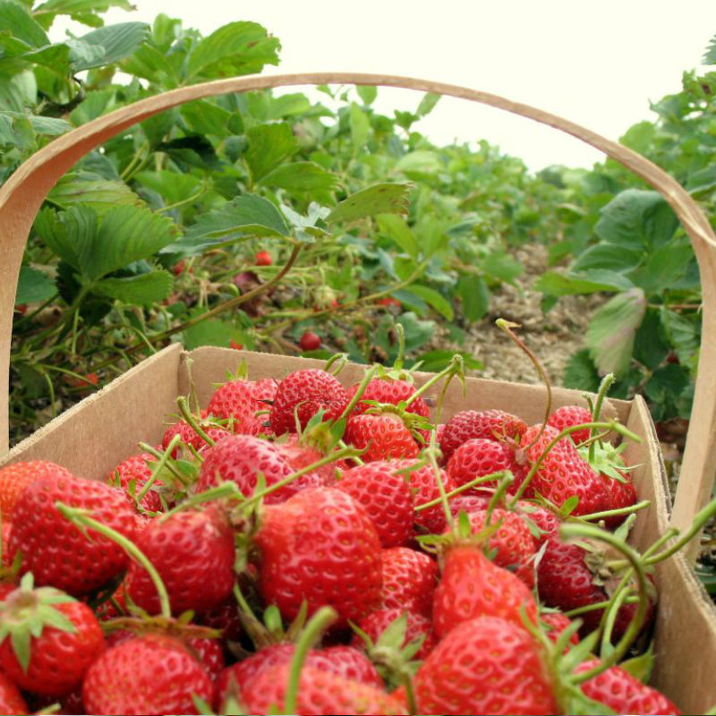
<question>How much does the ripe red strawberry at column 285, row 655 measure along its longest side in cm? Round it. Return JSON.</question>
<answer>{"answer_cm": 4}</answer>
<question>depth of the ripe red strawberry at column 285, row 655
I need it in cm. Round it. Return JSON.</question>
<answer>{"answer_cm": 34}</answer>
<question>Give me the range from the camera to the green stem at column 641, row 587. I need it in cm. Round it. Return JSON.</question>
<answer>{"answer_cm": 35}</answer>
